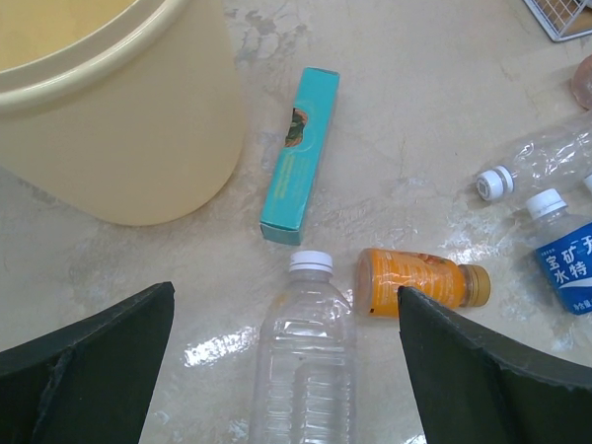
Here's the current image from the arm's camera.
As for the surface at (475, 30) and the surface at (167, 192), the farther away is the surface at (475, 30).
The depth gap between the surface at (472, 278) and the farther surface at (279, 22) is 16.5 centimetres.
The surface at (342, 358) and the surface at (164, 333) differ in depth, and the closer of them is the surface at (164, 333).
